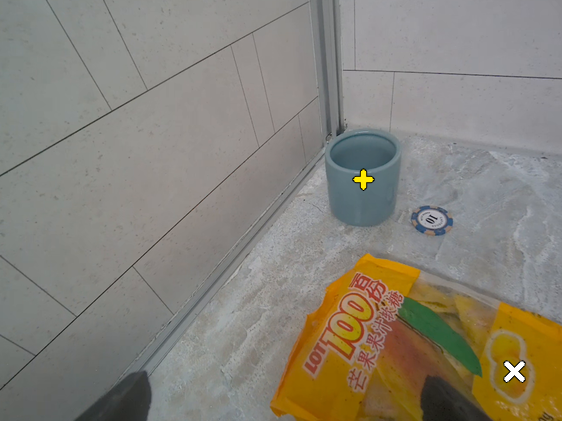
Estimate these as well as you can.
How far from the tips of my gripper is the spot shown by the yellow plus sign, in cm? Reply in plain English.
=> Close to 22.3 centimetres.
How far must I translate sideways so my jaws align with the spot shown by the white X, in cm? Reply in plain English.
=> For the spot shown by the white X: 13.1 centimetres right.
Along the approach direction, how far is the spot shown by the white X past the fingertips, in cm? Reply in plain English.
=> It's 4.7 centimetres.
